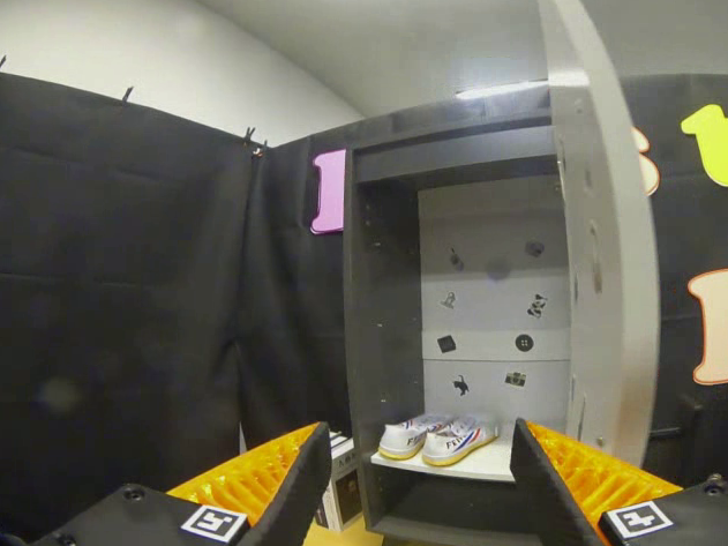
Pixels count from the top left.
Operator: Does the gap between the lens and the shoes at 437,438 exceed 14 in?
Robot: Yep
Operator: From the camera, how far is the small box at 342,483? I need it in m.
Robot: 0.673 m
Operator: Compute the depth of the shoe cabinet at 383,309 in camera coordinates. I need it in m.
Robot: 0.675 m
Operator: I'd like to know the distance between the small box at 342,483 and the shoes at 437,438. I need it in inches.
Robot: 10.7 in
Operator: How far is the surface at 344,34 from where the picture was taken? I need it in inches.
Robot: 70.4 in
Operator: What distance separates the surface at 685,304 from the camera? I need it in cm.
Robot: 54.8 cm
